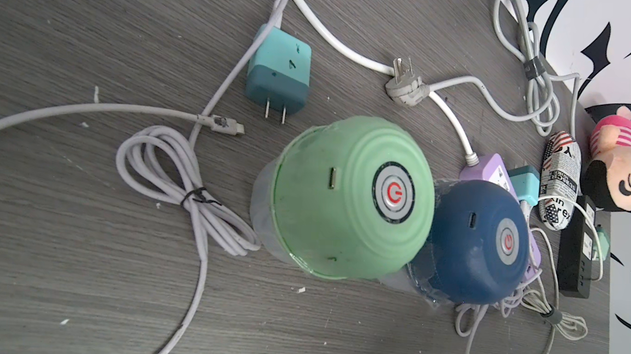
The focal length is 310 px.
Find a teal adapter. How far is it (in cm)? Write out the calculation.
Location: (279, 68)
Opposite edges: (264, 105), (300, 41)
Size in pixels = sqrt((300 - 264)**2 + (105 - 41)**2) = 73 px
Physical size ~ 5.2 cm
Depth = focal length * physical size / size in pixels = 310 * 5.2 / 73 = 22.1 cm
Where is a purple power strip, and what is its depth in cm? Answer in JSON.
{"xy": [488, 166], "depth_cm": 35.4}
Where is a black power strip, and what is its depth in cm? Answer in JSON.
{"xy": [578, 237], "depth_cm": 50.3}
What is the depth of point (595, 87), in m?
0.628
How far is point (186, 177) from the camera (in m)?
0.189
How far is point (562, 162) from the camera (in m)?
0.474
